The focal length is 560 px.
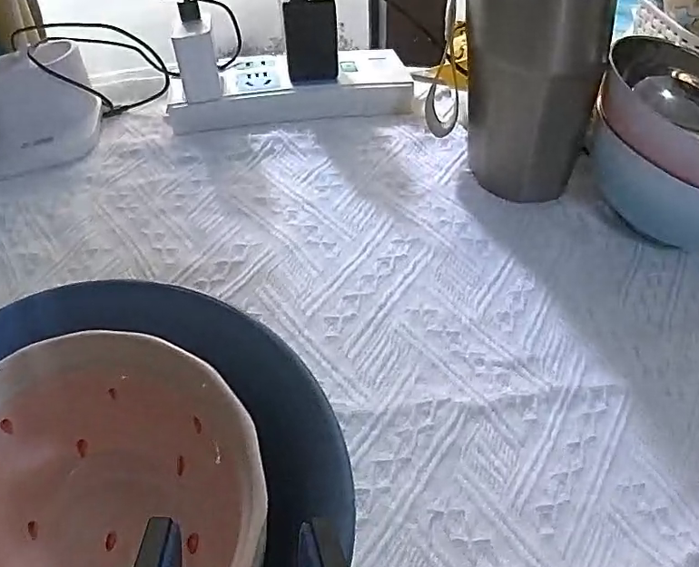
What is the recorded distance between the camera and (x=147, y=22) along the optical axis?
1679 millimetres

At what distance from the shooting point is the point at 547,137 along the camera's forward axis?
31.3 cm

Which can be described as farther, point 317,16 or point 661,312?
point 317,16

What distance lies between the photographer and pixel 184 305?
0.587ft

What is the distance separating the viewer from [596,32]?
262 mm

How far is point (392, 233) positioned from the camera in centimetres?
32.6

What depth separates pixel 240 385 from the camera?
16.6 cm

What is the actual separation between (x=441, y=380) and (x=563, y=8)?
0.202 meters

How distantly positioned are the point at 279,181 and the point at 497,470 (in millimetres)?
223

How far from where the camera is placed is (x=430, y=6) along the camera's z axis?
51.0 cm

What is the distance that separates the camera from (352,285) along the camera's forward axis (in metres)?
0.297

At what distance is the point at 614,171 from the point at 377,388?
201 mm

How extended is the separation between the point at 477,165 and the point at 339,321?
15.4 cm

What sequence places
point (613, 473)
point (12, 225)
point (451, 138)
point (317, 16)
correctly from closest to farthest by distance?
point (613, 473)
point (12, 225)
point (317, 16)
point (451, 138)

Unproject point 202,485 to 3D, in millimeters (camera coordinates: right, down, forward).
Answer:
(-47, 66, 170)

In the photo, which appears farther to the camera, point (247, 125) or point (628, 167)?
point (247, 125)

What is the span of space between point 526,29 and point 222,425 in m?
0.251

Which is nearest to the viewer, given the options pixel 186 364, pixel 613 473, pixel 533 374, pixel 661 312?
pixel 186 364

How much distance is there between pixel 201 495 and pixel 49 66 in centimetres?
35.4

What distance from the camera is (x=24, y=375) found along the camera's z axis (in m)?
0.162

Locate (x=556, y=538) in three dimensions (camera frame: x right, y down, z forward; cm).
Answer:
(9.1, 10.0, 20.5)

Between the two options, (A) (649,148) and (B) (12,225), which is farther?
(B) (12,225)

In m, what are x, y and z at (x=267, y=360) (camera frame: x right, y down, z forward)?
(-0.025, 0.023, 0.166)
